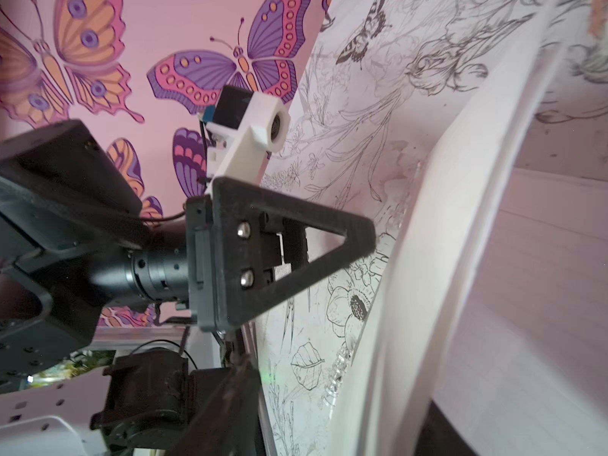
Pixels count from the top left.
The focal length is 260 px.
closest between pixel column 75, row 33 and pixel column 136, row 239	pixel column 136, row 239
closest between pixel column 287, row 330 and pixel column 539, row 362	pixel column 539, row 362
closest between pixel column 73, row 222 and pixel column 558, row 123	pixel column 558, row 123
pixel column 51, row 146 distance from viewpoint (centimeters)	13.8
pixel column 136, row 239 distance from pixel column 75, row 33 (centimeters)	40.9
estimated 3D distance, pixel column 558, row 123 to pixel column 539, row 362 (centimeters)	11.2
